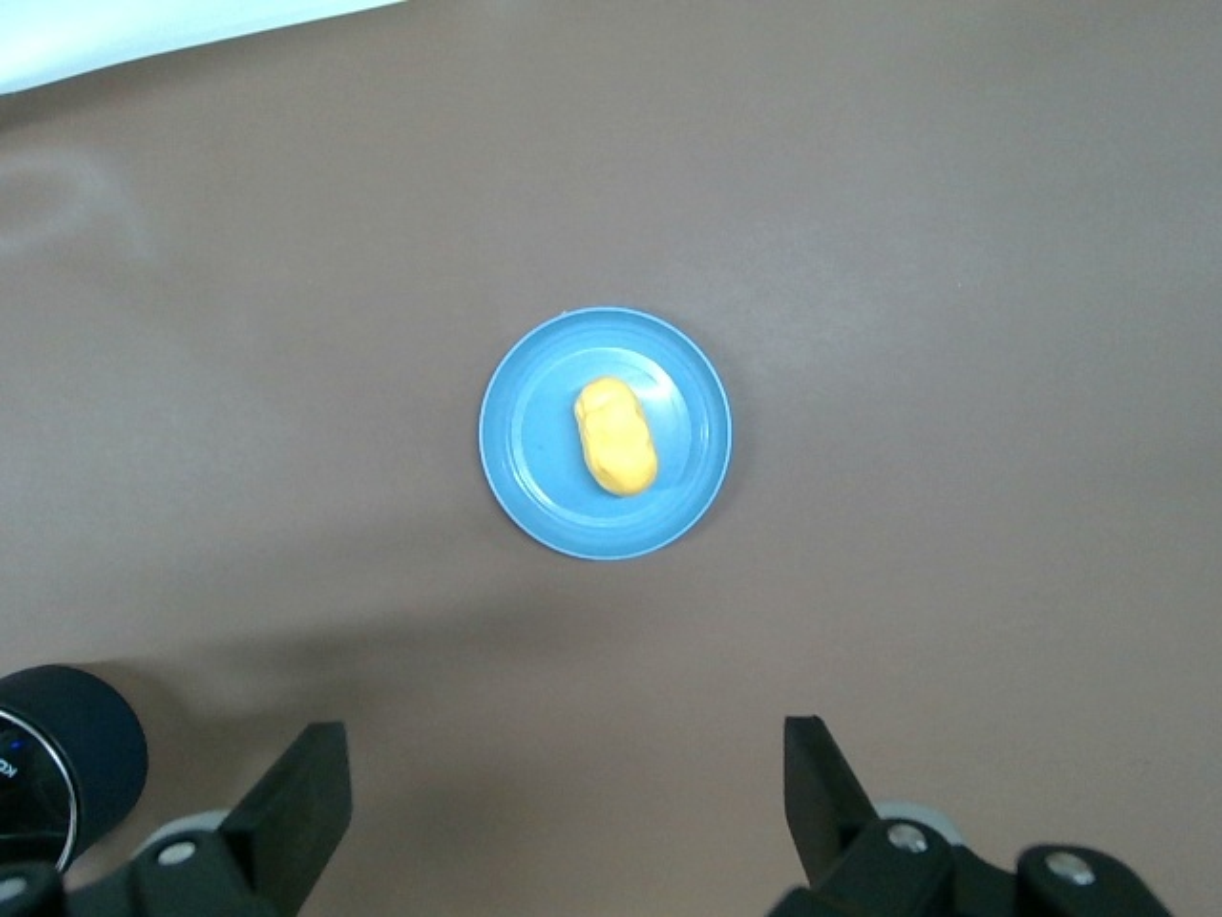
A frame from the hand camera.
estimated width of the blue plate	19.5 cm
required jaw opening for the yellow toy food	4.9 cm
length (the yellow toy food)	8.8 cm
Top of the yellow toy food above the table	5.1 cm
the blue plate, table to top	1.6 cm
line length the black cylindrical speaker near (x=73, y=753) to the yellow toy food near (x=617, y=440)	47.5 cm
